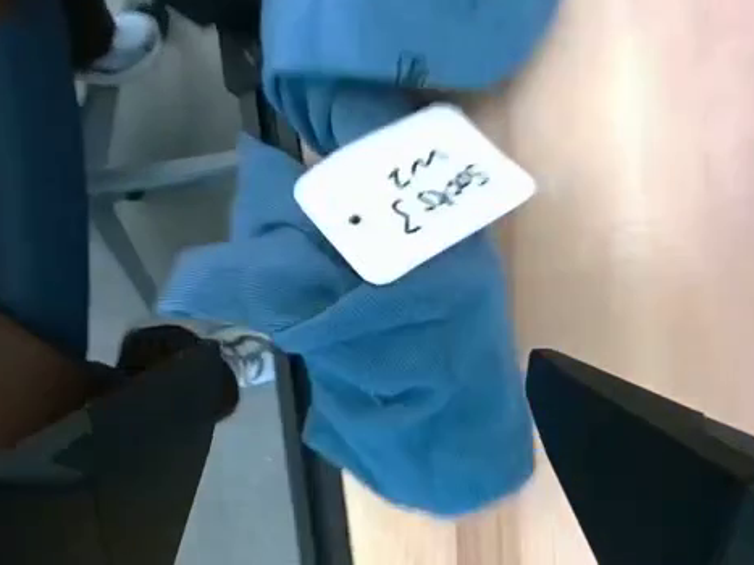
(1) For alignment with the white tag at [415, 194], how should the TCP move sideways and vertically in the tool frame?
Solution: Right 0.9 centimeters, up 3.2 centimeters.
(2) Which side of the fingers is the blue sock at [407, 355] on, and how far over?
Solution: Right 0.7 centimeters.
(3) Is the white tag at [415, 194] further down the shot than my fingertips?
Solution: No.
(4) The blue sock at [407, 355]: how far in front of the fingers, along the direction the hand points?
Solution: 0.8 centimeters.
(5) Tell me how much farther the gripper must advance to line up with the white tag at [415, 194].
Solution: 2.1 centimeters.
